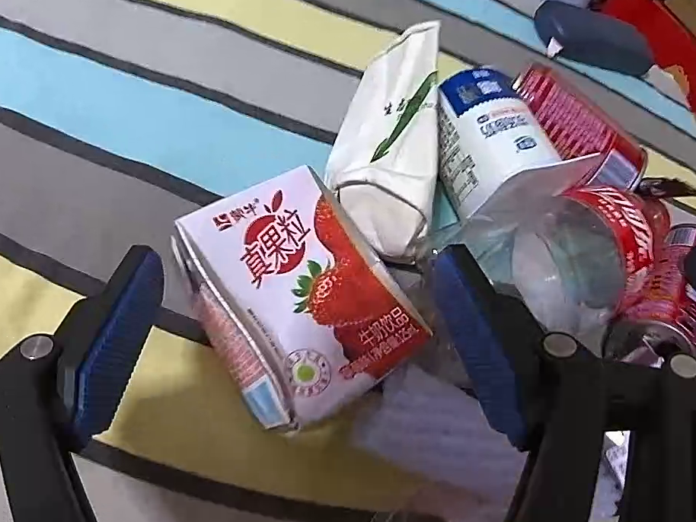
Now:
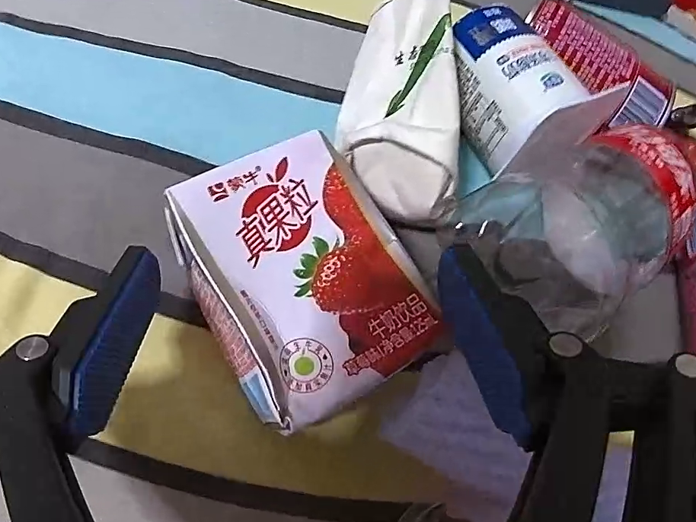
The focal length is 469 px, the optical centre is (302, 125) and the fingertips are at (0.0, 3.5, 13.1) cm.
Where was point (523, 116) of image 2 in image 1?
[494, 173]
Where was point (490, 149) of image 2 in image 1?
[460, 199]
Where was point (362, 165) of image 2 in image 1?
[347, 203]
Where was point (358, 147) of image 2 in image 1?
[344, 187]
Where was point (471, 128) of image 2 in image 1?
[447, 177]
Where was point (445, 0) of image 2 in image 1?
[434, 55]
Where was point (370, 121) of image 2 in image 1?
[357, 164]
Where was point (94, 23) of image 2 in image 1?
[106, 44]
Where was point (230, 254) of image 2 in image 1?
[236, 277]
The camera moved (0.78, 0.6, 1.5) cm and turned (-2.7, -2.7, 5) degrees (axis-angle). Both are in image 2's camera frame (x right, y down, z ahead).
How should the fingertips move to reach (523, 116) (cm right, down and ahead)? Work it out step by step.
Match in image 1: (494, 173)
Lens distortion: too large to triangulate
Depth by eye ≈ 13.8 cm
Right of the camera ≈ 7.1 cm
Down from the camera ≈ -0.3 cm
Offset = (right, down, depth) − fingertips = (7.1, -0.3, 13.8) − (0.0, 3.5, 13.1) = (7.1, -3.8, 0.7) cm
Would closing now pinch that exact spot? no
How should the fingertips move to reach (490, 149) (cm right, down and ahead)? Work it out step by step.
Match in image 1: (460, 199)
Lens distortion: too large to triangulate
Depth by eye ≈ 15.1 cm
Right of the camera ≈ 6.4 cm
Down from the camera ≈ 0.8 cm
Offset = (right, down, depth) − fingertips = (6.4, 0.8, 15.1) − (0.0, 3.5, 13.1) = (6.4, -2.7, 2.0) cm
Would closing now pinch that exact spot? no
